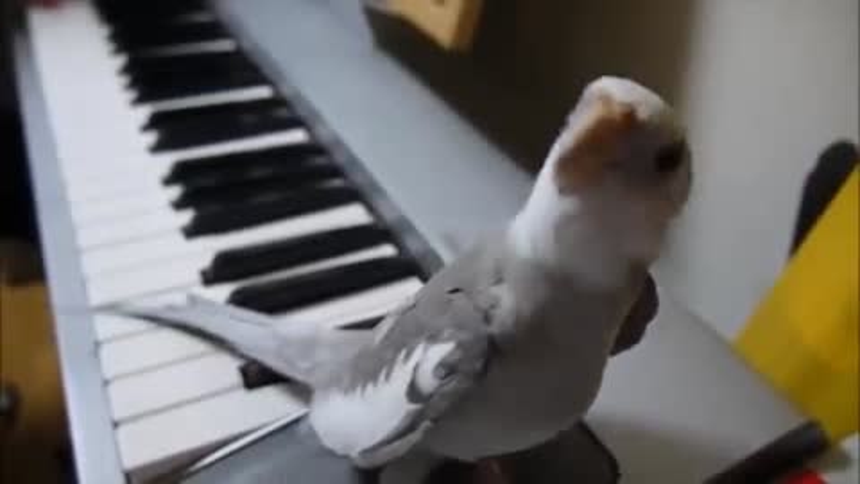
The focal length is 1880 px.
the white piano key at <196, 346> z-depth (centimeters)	75.3
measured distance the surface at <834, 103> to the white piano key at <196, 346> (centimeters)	32.3
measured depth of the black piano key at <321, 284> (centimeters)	78.5
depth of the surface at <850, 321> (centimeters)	76.2
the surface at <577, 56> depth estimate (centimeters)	96.2
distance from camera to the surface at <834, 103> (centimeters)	87.0
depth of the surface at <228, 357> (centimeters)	74.4
